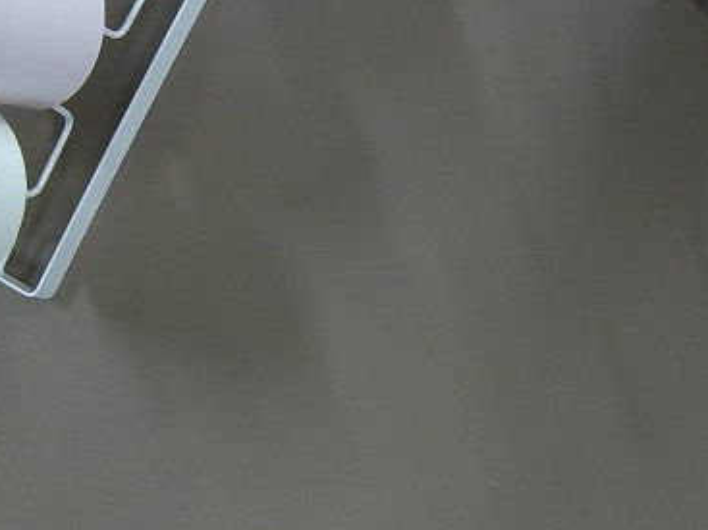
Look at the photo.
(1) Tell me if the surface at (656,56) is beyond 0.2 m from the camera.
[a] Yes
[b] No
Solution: [a] Yes
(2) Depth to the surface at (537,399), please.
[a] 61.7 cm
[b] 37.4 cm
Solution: [b] 37.4 cm
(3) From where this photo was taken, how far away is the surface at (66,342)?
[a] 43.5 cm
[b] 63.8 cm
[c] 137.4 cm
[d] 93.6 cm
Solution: [a] 43.5 cm
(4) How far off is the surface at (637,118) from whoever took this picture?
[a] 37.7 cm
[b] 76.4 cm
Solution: [a] 37.7 cm
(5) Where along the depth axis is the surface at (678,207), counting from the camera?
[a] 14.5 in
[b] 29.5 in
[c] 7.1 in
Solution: [a] 14.5 in
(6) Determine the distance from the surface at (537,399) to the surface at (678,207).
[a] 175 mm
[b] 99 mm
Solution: [b] 99 mm
